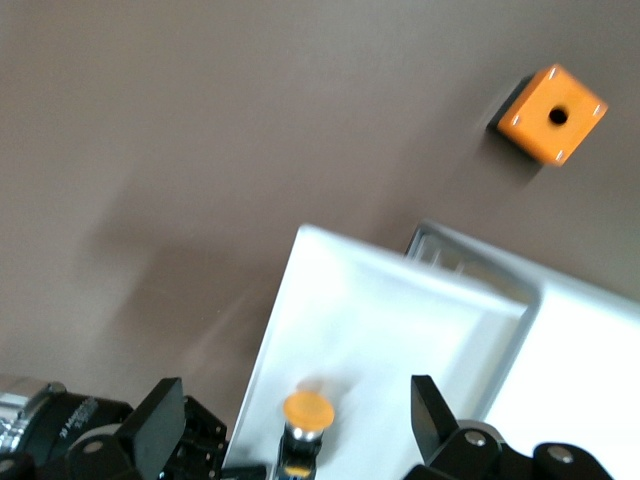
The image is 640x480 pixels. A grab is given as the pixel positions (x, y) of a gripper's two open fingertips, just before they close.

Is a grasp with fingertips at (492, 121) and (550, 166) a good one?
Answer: Yes

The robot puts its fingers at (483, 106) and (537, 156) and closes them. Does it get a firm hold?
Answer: No

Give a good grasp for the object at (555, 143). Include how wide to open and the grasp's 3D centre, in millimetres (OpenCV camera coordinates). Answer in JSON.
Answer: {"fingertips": [[499, 139], [545, 67]], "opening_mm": 90, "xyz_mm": [229, -157, 441]}

